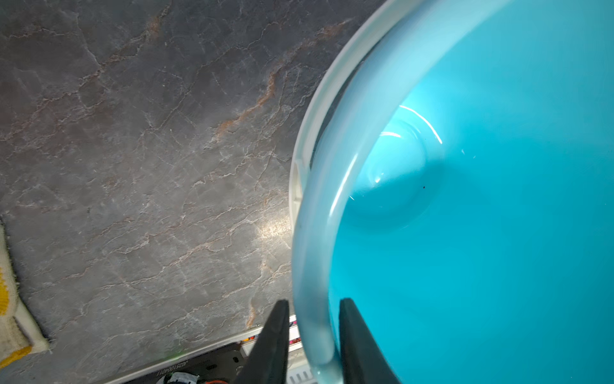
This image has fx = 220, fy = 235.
What move do the gripper fingers need, in their own frame, to reach the bucket @ (452, 179)?
A) 11.6 centimeters to the left, then 1.6 centimeters up, then 9.8 centimeters forward
B) 11.6 centimeters to the right, then 1.6 centimeters up, then 9.8 centimeters forward

B) 11.6 centimeters to the right, then 1.6 centimeters up, then 9.8 centimeters forward

